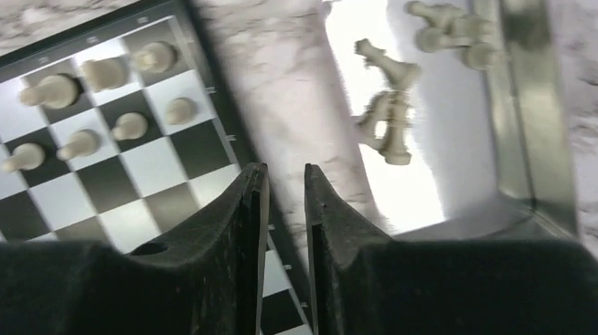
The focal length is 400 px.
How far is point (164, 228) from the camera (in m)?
0.257
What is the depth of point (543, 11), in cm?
20.7
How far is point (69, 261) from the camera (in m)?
0.033
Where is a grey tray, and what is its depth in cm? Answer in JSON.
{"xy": [484, 185], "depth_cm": 27.5}
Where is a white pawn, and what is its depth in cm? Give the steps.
Position in the image: (26, 158)
Edge pixels: (4, 159), (44, 154)
Size in pixels = √((44 − 4)² + (159 − 154)²) = 40 px
Real size ≈ 2.4 cm
Depth = focal length × real size / size in pixels = 400 × 2.4 / 40 = 24.0 cm
